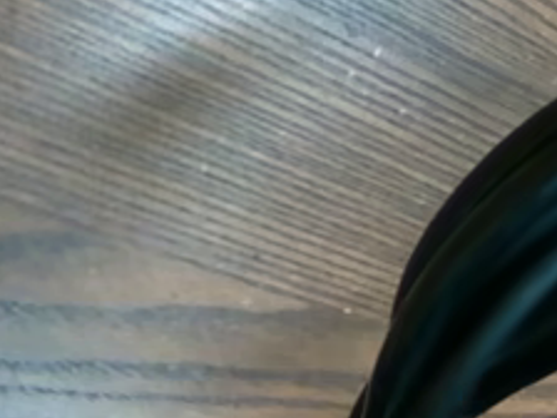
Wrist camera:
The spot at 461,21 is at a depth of 24.6 cm.
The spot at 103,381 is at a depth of 23.9 cm.
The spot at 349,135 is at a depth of 24.4 cm.
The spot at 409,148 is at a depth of 24.9 cm.
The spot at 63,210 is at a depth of 22.7 cm.
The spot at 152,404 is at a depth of 24.4 cm.
